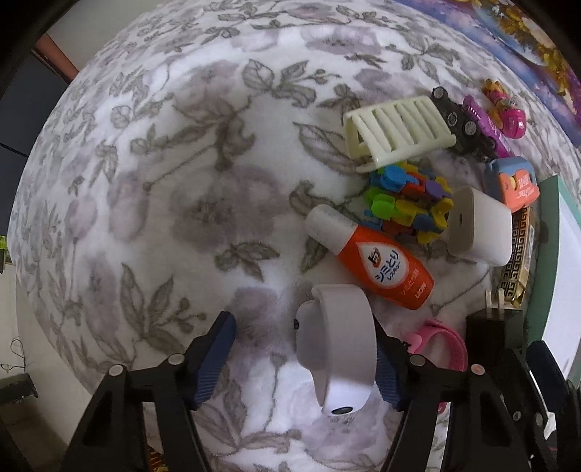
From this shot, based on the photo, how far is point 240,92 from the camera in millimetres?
130

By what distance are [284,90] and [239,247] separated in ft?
0.39

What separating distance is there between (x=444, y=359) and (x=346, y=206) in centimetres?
11.9

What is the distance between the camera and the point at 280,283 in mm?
120

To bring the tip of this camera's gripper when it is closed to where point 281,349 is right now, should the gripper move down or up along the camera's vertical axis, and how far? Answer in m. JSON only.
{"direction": "down", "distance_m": 0.018}

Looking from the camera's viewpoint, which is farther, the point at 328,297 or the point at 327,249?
the point at 327,249

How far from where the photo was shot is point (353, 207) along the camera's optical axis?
0.397ft

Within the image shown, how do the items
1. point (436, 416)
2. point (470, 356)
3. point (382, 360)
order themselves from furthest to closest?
point (470, 356), point (382, 360), point (436, 416)

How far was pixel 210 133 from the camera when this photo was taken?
0.13 metres

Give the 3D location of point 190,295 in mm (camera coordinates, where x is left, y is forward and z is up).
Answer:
(61, 121, -24)

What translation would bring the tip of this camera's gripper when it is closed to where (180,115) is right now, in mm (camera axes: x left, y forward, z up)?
(88, 0, 143)

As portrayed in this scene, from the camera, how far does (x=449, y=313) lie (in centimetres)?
11.4

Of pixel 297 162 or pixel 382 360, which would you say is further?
pixel 297 162

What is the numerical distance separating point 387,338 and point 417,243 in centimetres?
6.3

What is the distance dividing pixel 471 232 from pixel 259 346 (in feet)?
0.44

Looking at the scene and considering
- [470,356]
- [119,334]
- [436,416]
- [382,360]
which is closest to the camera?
[436,416]

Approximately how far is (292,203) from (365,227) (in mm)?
43

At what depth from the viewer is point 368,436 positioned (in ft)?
0.36

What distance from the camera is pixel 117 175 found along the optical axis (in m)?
0.13

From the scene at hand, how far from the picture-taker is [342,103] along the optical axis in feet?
0.41

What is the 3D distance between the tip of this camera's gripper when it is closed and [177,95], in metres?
0.20

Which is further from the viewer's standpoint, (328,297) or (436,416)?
(328,297)

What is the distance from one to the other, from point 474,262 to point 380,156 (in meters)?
0.10

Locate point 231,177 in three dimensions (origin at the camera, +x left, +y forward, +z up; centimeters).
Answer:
(3.8, 12.5, 4.7)

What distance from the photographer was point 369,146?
81 millimetres

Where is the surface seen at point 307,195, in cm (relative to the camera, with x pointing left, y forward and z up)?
(-0.7, 12.3, 3.4)

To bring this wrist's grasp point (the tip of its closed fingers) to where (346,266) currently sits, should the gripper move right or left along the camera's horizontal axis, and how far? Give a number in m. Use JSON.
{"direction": "right", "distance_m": 0.026}
